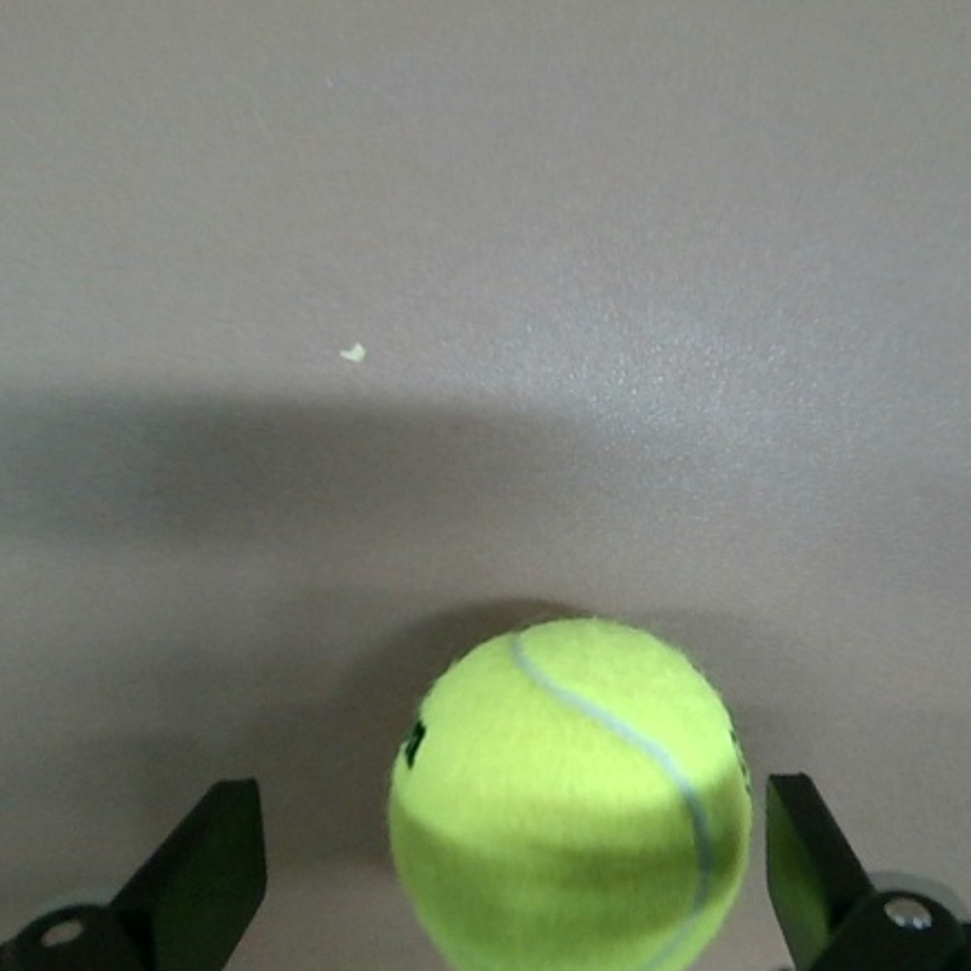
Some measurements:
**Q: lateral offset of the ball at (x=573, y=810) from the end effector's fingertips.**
right by 0.011 metres

